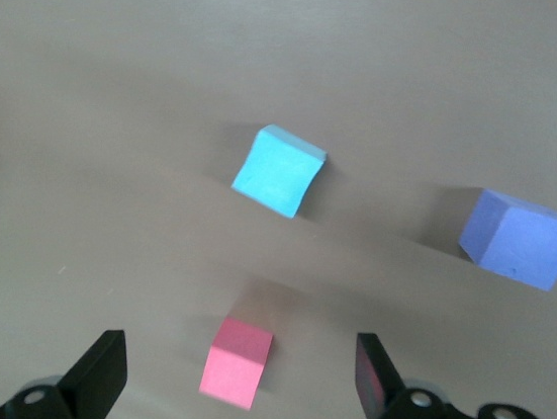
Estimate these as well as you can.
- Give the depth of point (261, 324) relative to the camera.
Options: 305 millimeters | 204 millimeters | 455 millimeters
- 455 millimeters
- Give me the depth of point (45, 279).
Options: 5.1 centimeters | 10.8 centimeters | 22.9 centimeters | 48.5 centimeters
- 48.5 centimeters
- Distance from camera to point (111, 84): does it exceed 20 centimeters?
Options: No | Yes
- Yes
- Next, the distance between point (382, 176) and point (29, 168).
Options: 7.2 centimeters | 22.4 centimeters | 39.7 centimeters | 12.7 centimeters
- 39.7 centimeters
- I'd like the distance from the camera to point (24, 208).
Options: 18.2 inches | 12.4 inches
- 18.2 inches
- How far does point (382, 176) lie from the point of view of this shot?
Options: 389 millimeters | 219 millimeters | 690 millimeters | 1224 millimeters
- 389 millimeters
